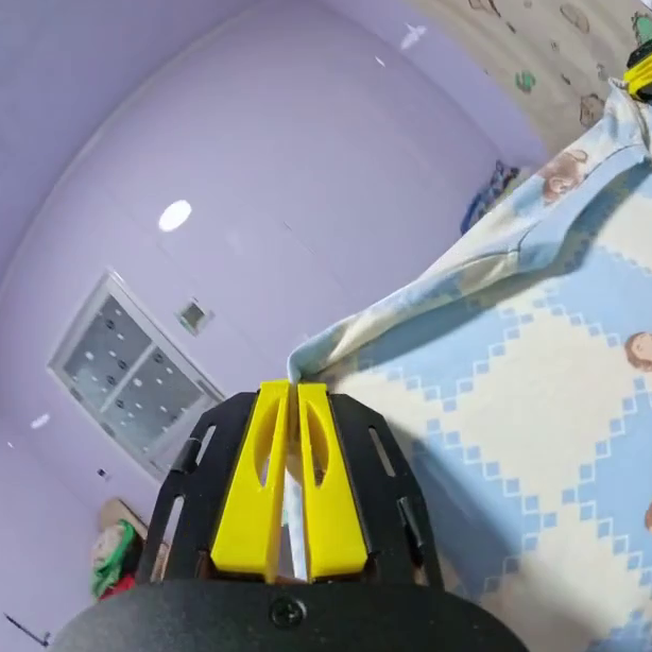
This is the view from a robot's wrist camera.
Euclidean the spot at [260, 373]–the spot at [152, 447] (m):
1.07
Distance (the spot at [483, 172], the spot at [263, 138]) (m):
1.38
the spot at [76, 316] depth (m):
1.65
